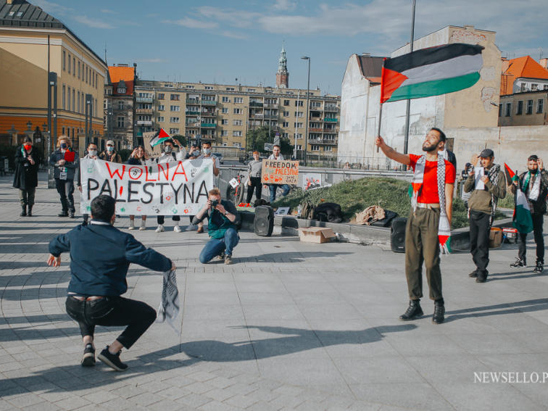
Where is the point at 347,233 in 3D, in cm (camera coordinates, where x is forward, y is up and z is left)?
(1194, -64, -168)

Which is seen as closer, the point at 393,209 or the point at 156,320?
the point at 156,320

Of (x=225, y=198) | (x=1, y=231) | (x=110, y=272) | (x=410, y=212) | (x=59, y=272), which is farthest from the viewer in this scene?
(x=225, y=198)

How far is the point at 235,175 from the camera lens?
18602 millimetres

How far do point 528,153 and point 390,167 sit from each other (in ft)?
39.7

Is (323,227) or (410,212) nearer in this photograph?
(410,212)

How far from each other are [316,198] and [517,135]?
2515cm

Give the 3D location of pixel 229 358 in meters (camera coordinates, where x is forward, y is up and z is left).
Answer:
(4.98, -1.45, 0.42)

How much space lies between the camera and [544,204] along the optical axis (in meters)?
8.88

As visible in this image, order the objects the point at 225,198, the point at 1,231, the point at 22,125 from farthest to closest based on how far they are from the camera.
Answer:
the point at 22,125
the point at 225,198
the point at 1,231

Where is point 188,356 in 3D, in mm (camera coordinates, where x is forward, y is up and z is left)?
(5001, -1444, 812)

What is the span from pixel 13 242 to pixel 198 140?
40.6 metres

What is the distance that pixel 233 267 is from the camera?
8934 millimetres

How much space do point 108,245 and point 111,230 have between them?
0.15 metres

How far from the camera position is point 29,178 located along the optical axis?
1370 cm

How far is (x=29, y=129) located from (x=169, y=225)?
3459 cm

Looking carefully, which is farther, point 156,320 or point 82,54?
point 82,54

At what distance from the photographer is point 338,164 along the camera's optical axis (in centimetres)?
4919

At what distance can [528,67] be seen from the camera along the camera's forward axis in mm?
76047

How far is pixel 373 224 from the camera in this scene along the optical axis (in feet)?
39.6

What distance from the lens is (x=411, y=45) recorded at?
72.0 ft

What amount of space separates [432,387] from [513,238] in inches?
356

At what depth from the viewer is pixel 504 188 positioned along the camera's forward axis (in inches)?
329
